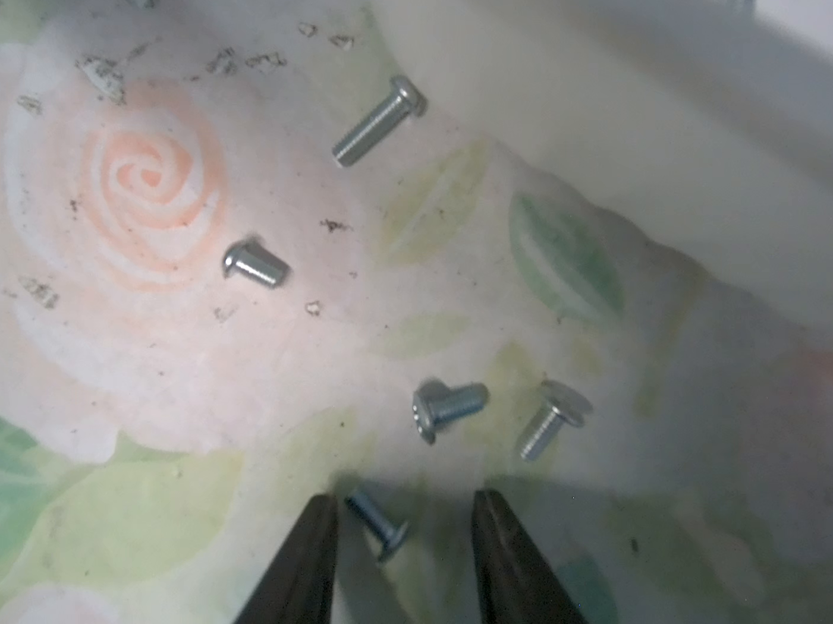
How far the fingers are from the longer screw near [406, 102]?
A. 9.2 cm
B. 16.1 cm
A
